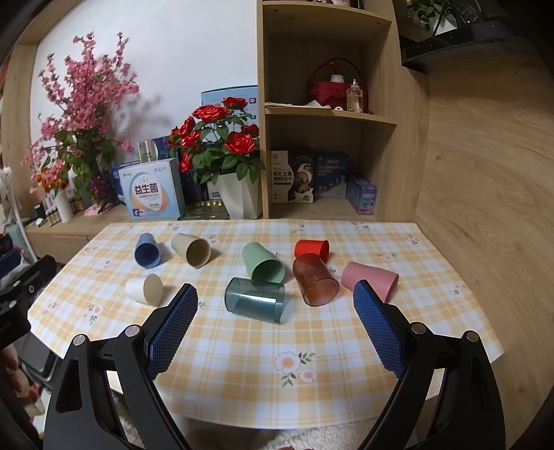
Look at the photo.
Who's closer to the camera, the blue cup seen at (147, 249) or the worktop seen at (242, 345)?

the worktop

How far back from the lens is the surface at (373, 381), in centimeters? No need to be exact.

around 23 cm

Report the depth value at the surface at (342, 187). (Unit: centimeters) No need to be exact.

around 91 cm

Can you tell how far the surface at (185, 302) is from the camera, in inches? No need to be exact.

around 4 in

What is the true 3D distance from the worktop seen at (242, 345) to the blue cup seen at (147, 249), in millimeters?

around 376 mm

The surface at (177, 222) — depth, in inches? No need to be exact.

around 28 in

